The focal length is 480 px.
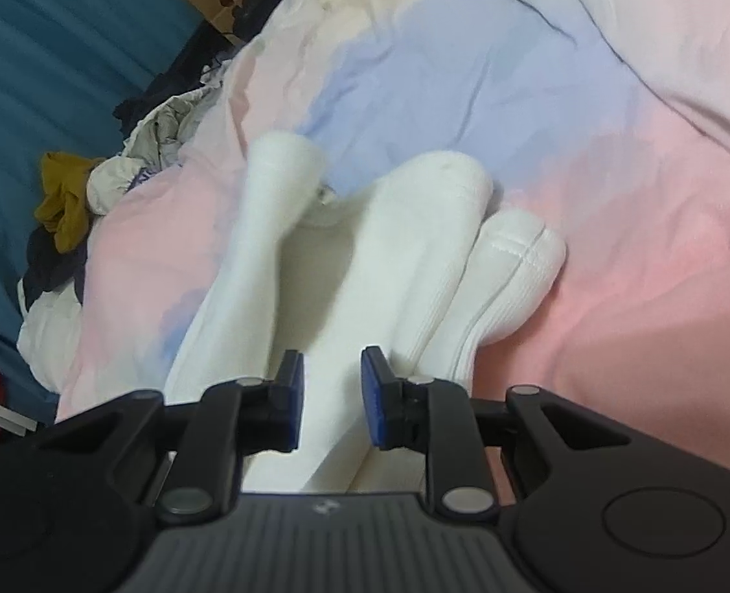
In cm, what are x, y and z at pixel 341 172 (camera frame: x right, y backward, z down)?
(-1.5, -31.6, -8.3)

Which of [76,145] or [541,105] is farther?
[76,145]

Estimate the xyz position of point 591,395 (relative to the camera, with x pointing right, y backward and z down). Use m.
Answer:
(0.077, -0.149, 0.034)

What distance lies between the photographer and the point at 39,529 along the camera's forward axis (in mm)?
44

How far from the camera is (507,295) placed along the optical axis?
15.3cm

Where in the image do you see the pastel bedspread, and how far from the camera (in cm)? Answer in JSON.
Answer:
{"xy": [644, 105], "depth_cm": 17.9}

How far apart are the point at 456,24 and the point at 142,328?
1.157ft

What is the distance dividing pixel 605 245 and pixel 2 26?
1740 millimetres

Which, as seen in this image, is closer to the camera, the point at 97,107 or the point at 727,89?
the point at 727,89

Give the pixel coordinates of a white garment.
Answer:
(353, 261)

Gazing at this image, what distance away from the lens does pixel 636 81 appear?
185mm

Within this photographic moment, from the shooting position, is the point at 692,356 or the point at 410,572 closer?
the point at 410,572

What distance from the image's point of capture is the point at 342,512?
5.9cm

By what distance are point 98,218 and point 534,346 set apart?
1091mm

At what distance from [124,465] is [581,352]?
14.8cm

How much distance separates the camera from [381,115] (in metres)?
0.309

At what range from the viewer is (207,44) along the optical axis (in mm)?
1413

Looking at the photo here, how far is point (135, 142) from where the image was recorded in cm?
99.0

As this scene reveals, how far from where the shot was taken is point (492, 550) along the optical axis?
5.1 cm
